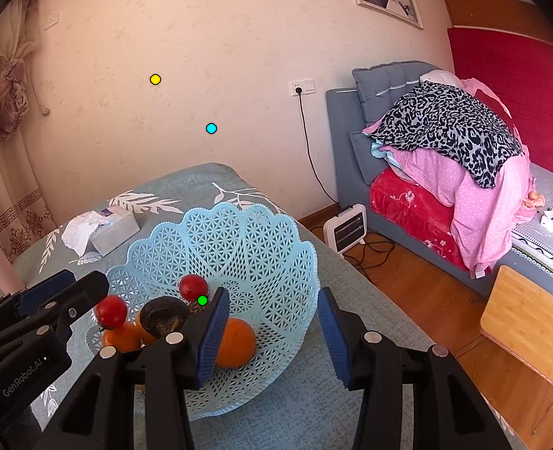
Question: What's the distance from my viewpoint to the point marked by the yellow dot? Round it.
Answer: 84 cm

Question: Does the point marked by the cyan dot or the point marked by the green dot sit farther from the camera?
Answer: the point marked by the cyan dot

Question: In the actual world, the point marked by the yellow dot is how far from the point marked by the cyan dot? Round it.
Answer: 40 cm

